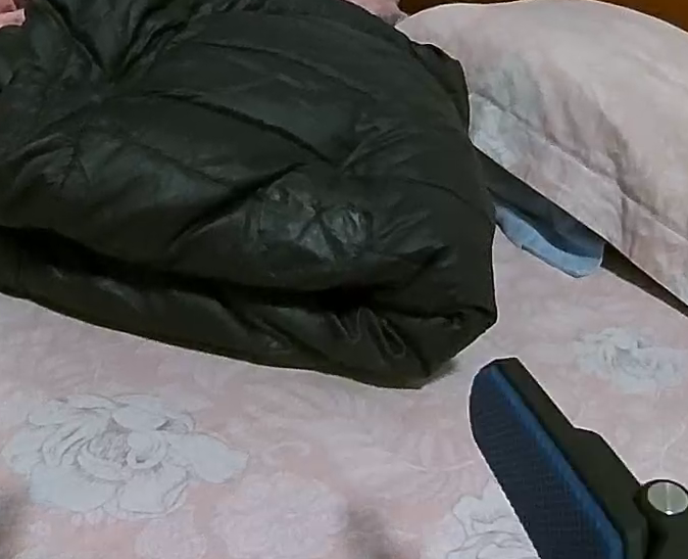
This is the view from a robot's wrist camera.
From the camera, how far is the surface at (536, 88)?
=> It's 429 millimetres away.
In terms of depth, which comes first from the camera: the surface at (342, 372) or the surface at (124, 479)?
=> The surface at (124, 479) is nearer.
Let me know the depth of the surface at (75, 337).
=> I'd estimate 266 millimetres.
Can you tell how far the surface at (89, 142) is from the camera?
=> The surface at (89, 142) sits about 230 millimetres away.
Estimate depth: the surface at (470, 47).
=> Its depth is about 466 millimetres.
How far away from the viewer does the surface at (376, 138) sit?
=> Maybe 280 millimetres.
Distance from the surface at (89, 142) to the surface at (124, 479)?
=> approx 131 millimetres
